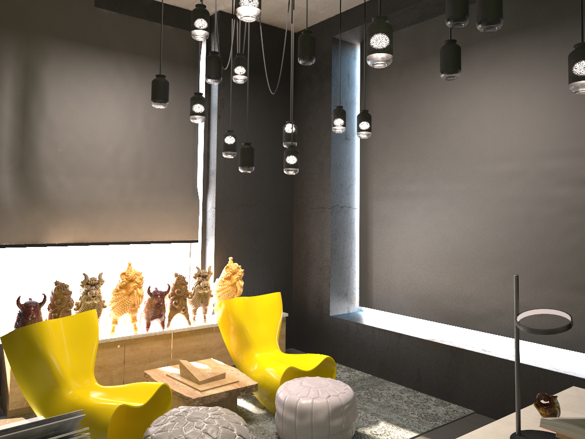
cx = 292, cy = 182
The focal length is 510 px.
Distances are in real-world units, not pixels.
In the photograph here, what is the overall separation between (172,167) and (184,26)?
161 cm

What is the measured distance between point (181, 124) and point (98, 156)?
987 millimetres

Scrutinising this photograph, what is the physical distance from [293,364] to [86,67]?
11.4 ft

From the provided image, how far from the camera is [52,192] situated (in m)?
4.76

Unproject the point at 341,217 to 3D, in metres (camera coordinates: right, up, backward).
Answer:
(0.57, -0.40, -5.86)

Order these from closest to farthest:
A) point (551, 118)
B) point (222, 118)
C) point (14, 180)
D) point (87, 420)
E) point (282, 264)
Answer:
point (87, 420) < point (551, 118) < point (14, 180) < point (222, 118) < point (282, 264)

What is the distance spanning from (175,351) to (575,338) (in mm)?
3496

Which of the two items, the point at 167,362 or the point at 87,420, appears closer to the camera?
the point at 87,420

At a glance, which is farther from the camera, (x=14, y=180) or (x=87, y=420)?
(x=14, y=180)

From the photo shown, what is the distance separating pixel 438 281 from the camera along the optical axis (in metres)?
5.08

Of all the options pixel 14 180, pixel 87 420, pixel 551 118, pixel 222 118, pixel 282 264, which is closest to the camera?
pixel 87 420

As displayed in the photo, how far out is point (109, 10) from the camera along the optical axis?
17.0 feet

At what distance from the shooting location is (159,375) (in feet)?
13.6

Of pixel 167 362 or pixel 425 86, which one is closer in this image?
pixel 167 362

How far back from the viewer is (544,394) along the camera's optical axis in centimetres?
204

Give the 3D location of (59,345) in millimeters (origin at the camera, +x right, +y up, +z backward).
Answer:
(-1622, -1133, -3521)

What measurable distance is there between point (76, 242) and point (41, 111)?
1.29 metres

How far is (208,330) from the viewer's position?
506 centimetres

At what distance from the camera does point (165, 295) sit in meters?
4.74

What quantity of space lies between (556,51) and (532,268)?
1.86m

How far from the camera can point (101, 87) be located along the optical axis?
16.8 ft

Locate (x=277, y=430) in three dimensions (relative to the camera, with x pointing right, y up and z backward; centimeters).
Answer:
(-10, -178, -362)

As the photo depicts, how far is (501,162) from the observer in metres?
4.61
